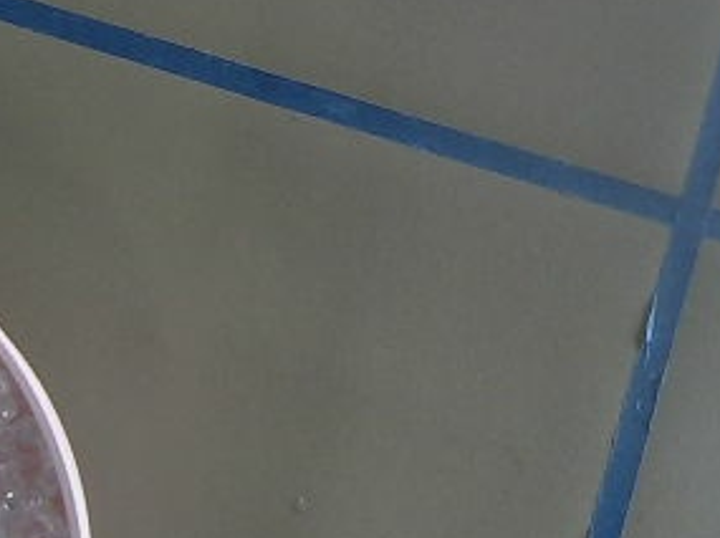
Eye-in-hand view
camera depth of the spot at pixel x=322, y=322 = 38.2 cm
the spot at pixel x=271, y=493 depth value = 37.9 cm
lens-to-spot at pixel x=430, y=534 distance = 37.9 cm
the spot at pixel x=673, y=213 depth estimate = 38.6 cm
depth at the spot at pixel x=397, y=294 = 38.3 cm
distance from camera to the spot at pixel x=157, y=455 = 37.9 cm
